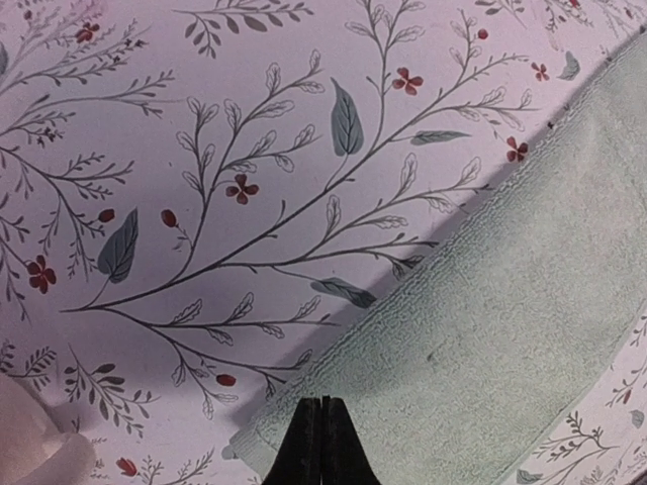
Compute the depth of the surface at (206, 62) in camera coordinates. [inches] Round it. 5 inches
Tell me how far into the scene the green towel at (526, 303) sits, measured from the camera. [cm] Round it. 14 centimetres
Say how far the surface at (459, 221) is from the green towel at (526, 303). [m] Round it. 0.05 metres
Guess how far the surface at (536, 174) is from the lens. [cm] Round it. 14 centimetres
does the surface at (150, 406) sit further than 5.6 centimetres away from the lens yes
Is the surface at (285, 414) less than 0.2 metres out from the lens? yes
